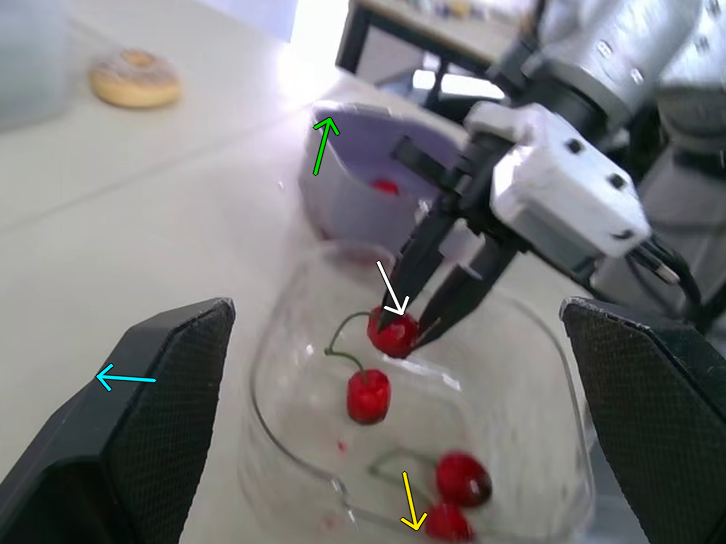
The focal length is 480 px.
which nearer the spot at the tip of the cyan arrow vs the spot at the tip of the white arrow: The spot at the tip of the cyan arrow.
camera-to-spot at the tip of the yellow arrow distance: 23.6 cm.
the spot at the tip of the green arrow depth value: 43.3 cm.
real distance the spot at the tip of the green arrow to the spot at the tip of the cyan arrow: 39.8 cm.
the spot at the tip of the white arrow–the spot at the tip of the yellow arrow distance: 10.7 cm.
